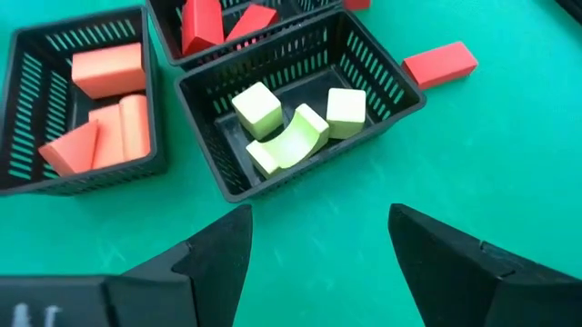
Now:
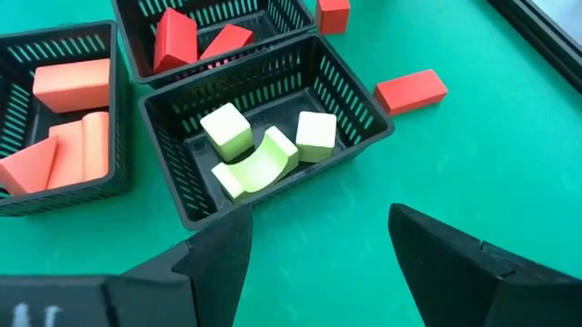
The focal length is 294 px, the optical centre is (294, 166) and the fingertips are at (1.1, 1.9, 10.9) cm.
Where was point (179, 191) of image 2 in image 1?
[218, 167]
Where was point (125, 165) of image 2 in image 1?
[162, 146]
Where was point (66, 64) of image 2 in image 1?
[101, 51]
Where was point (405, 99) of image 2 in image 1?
[434, 73]
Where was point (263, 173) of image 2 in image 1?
[294, 150]
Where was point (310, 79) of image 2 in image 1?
[337, 56]
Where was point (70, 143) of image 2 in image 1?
[110, 126]
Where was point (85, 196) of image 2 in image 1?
[128, 175]
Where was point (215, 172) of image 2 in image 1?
[249, 149]
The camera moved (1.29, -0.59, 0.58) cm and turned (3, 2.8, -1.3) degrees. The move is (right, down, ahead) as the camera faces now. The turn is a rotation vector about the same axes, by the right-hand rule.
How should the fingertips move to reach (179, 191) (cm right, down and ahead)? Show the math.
Same point in image 1: (218, 167)
Lens distortion: small
With the camera's turn undone = (218, 167) rotated by (-3, -2.8, 1.3) degrees = (202, 181)
Disparity in x = 202 - 179 = 23 px
Pixels from centre = 202 - 294 = -92 px
Depth = (focal length * move right - pixels from centre * move ahead) / disparity = (294 * 1.29 - (-92) * 0.58) / 23 = (379.26 - (-53.36)) / 23 = 432.62 / 23 = 18.8 cm
Right of the camera = (x - centre x) * depth / focal length = (179 - 294) * 18.8 / 294 = -7.4 cm
Down from the camera = (y - centre y) * depth / focal length = (191 - 166) * 18.8 / 294 = 1.6 cm
Offset = (right, down, depth) - fingertips = (-7.4, 1.6, 18.8) - (1.1, 1.9, 10.9) = (-8.5, -0.3, 7.9) cm
If I closed now, would that point be between the fingertips? no
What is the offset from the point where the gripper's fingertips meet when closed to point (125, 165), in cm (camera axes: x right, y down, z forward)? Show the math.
Same point in image 1: (162, 146)
Lens distortion: small
With the camera's turn undone = (162, 146) rotated by (-3, -2.8, 1.3) degrees = (145, 158)
Disparity in x = 145 - 125 = 20 px
Pixels from centre = 145 - 294 = -149 px
Depth = (focal length * move right - pixels from centre * move ahead) / disparity = (294 * 1.29 - (-149) * 0.58) / 20 = (379.26 - (-86.42)) / 20 = 465.68 / 20 = 23.3 cm
Right of the camera = (x - centre x) * depth / focal length = (125 - 294) * 23.3 / 294 = -13.4 cm
Down from the camera = (y - centre y) * depth / focal length = (165 - 166) * 23.3 / 294 = -0.1 cm
Offset = (right, down, depth) - fingertips = (-13.4, -0.1, 23.3) - (1.1, 1.9, 10.9) = (-14.5, -2.0, 12.4) cm
If I closed now, would that point be between the fingertips? no
